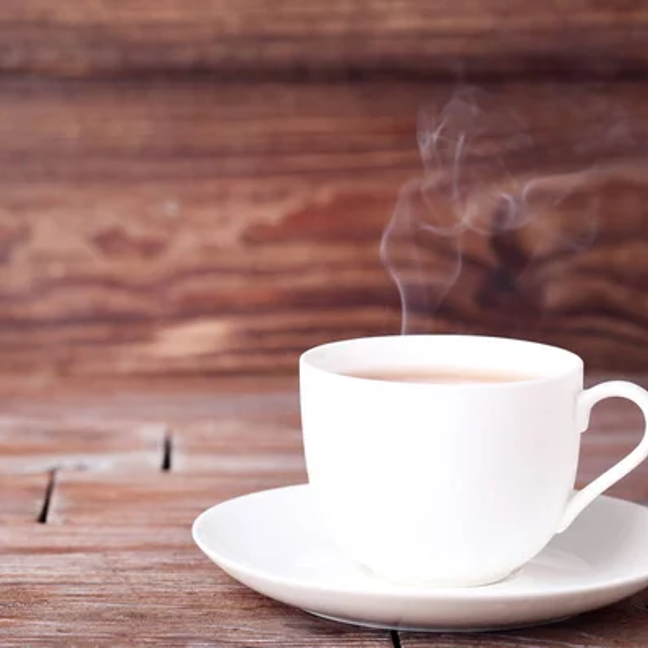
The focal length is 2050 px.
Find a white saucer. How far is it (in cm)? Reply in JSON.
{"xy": [363, 598], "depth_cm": 58.3}
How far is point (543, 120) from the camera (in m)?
0.993
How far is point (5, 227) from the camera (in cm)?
99.3
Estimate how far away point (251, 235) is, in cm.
100.1
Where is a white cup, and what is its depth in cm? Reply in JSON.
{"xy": [452, 452], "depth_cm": 60.4}
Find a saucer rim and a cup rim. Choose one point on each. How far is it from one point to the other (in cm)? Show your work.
Saucer rim: at (444, 590), depth ≈ 59.0 cm
Cup rim: at (447, 337), depth ≈ 68.1 cm
Offset across the image ≈ 7.3 cm
Depth offset = 68.1 − 59.0 = 9.1 cm
Distance = √(offset across the image² + depth offset²) = √(7.3² + 9.1²) = 11.7 cm
